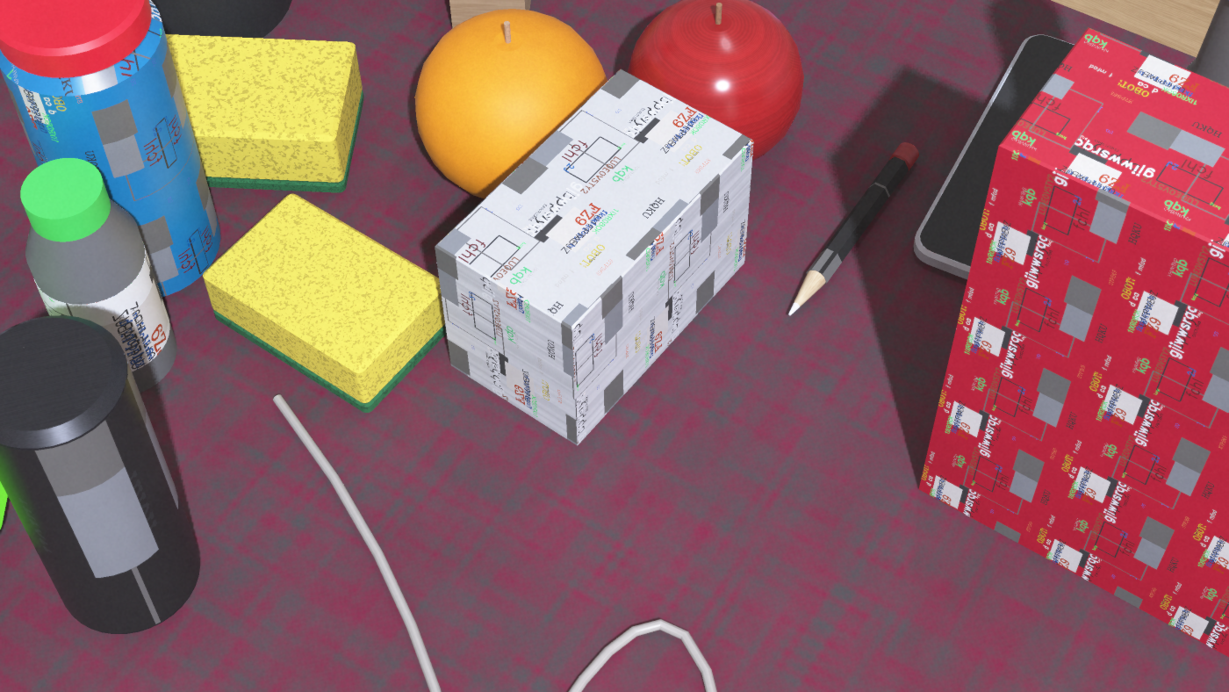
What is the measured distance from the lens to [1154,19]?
7.132 feet

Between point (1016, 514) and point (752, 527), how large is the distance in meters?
0.100

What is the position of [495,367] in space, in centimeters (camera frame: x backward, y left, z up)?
(-73.7, 4.7, -0.9)

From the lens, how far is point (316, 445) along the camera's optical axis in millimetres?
736

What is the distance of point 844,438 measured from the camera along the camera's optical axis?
0.740 meters

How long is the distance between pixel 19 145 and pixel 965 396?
17.54 inches

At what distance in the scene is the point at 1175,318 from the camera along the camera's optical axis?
1.876 ft

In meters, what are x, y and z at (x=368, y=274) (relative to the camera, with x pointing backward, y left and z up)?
(-0.753, 0.100, 0.029)

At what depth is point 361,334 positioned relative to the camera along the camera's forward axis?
73.5cm

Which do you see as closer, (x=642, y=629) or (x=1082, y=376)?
(x=1082, y=376)

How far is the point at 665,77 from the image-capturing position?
30.62 inches

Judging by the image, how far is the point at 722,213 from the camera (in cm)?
74.3

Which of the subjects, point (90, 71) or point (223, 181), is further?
point (223, 181)

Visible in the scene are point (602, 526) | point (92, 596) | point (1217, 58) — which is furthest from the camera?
point (602, 526)

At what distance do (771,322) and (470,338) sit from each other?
12.9 centimetres

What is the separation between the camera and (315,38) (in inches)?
34.53

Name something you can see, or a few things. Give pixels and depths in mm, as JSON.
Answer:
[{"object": "bottle", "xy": [96, 263], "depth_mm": 694}]

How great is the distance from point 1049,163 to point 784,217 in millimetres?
256
